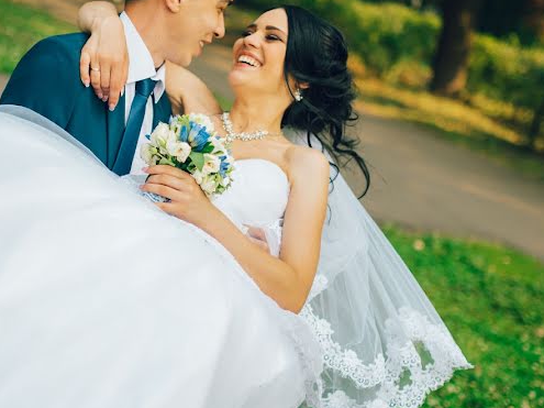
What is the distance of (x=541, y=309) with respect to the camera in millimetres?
7849

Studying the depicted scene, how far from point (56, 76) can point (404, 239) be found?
6.01 m

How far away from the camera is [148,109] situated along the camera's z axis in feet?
11.4

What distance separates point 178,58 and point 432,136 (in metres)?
11.9

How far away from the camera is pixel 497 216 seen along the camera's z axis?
35.7ft

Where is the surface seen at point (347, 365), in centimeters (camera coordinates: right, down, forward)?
(30, 66, 338)

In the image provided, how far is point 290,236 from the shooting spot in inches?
128

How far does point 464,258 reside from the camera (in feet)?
28.0

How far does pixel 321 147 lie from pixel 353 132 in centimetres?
890

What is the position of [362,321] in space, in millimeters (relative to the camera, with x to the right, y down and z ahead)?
(377, 496, 3514)

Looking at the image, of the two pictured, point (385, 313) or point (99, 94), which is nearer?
point (99, 94)

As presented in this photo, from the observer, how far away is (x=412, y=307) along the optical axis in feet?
12.2

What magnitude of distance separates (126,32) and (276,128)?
92 centimetres

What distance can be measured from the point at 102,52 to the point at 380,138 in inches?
424

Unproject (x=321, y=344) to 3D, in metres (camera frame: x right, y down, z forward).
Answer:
(0.19, 0.56, 3.30)

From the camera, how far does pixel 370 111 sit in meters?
15.8

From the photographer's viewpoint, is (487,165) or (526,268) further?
(487,165)

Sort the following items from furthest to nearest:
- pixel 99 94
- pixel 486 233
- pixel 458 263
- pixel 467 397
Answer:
pixel 486 233
pixel 458 263
pixel 467 397
pixel 99 94

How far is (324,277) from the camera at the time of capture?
11.4 ft

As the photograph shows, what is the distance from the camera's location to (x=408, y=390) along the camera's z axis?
3.46 m

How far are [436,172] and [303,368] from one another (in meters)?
10.0

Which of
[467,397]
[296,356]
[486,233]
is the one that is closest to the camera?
[296,356]

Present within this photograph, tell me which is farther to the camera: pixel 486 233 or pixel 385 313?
pixel 486 233
